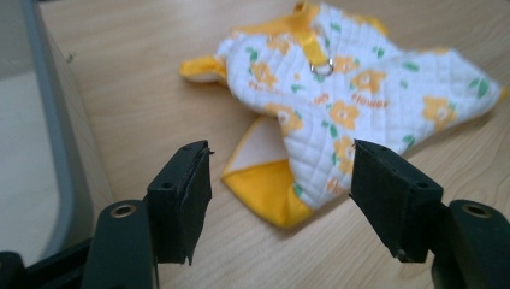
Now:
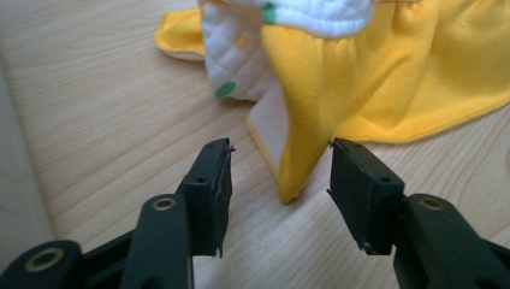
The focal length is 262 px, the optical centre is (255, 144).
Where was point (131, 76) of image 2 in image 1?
[179, 129]
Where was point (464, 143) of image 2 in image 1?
hidden
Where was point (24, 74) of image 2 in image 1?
[101, 121]
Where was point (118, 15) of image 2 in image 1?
[168, 78]
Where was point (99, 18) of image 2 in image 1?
[154, 80]
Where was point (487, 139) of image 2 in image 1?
hidden
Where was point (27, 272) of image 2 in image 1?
on the gripper
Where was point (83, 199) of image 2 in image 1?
hidden
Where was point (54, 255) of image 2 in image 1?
on the gripper
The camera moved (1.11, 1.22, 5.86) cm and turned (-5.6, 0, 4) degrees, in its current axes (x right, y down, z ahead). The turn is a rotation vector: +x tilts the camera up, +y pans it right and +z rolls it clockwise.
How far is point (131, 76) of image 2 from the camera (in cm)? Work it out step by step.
In image 1: (179, 129)
Lens distortion: small
Without the rotation = (179, 129) rotated by (5.6, 0, -4) degrees = (177, 109)
Shift in x = 177 - 131 = 46 px
Pixels from centre = 177 - 255 = -78 px
Depth = (focal length * move right - pixels from centre * move ahead) / shift = (262 * 1.11 - (-78) * 5.86) / 46 = (290.82 - (-457.08)) / 46 = 747.9 / 46 = 16.3 cm
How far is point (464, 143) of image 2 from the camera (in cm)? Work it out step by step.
In image 1: hidden, so can't triangulate
Depth by eye: about 13.7 cm
